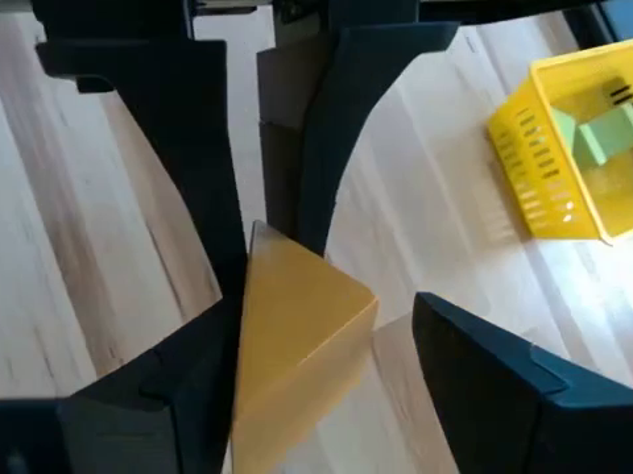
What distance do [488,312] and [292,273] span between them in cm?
21.8

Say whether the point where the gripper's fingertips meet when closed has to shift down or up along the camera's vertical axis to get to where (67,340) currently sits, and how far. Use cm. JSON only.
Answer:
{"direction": "down", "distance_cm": 2.9}

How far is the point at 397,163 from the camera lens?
27.6cm

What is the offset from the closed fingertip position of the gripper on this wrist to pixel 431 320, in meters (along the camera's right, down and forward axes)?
(0.020, -0.001, -0.014)

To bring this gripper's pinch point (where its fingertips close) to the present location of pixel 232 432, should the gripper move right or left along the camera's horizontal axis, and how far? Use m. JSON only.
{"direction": "left", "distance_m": 0.020}

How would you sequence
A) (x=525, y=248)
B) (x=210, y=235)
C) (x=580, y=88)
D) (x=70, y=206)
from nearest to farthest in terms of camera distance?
(x=210, y=235) < (x=70, y=206) < (x=525, y=248) < (x=580, y=88)

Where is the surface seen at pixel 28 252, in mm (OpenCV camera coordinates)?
(-135, 7, 193)

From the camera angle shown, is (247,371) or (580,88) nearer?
(247,371)

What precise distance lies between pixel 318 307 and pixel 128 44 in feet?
0.20

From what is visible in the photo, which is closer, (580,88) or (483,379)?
(483,379)

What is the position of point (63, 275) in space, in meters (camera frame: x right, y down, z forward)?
(-0.119, 0.018, 0.196)

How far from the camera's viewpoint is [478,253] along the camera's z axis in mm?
284

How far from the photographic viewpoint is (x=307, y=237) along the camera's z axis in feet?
0.35

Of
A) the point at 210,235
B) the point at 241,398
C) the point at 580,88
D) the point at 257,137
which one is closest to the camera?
the point at 241,398

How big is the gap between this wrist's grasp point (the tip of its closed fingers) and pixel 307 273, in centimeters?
1.8

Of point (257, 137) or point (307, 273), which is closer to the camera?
point (307, 273)

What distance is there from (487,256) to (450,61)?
0.14 meters

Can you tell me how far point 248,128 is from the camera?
0.24 metres

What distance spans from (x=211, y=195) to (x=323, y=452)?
0.18 m

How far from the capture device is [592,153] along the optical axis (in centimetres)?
29.5

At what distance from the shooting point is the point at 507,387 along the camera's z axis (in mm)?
69

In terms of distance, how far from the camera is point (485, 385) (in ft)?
0.25

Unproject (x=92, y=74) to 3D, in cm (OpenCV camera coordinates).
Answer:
(-3.8, -2.7, 7.0)

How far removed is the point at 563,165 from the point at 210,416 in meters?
0.26

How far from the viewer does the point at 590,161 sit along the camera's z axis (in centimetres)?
29.9

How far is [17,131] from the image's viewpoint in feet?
0.66

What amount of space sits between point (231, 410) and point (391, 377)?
0.564 ft
